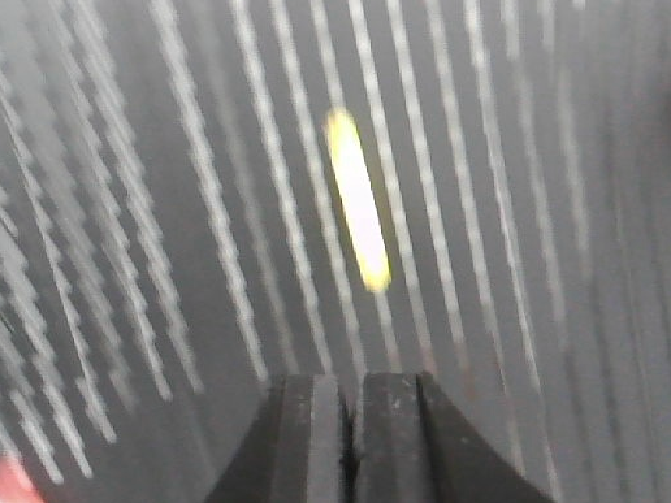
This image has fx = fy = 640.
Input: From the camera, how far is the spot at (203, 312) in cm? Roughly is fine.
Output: 30 cm
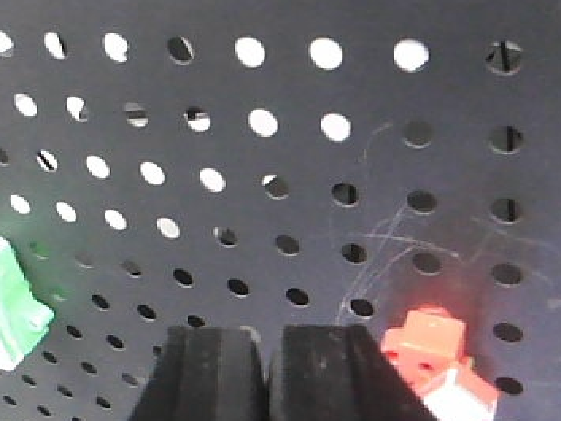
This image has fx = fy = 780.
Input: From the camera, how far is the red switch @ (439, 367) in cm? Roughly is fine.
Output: 18 cm
